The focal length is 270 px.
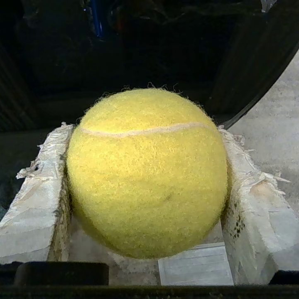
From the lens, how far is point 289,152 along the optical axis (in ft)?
2.49

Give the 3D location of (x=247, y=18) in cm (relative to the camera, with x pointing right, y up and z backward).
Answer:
(12.2, 16.4, -34.9)

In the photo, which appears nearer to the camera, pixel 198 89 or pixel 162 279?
pixel 198 89

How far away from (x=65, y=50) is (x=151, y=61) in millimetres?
108

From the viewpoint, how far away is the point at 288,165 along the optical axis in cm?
74.3

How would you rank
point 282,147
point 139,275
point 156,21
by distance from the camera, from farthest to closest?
1. point 282,147
2. point 139,275
3. point 156,21

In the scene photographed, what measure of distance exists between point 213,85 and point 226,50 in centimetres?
5.3

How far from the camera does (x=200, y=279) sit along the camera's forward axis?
2.037 ft

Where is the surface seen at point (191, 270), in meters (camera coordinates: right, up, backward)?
(0.094, -0.278, -0.623)

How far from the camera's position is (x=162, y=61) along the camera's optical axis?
319 millimetres

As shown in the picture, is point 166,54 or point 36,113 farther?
point 166,54

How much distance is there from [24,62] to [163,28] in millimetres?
178

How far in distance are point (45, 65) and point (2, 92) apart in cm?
6.0

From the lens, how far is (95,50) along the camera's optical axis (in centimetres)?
32.2

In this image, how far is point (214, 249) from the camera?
643 mm

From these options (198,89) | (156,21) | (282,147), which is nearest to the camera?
(198,89)

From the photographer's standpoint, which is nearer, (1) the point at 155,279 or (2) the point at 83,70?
(2) the point at 83,70

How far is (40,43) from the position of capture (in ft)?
1.06

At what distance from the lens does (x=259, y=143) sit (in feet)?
2.51

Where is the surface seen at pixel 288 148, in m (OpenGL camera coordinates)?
(0.373, 0.003, -0.764)

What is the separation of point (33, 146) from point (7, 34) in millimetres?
171

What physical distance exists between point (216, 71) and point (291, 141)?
0.56 m

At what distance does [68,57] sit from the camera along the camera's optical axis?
1.037 ft
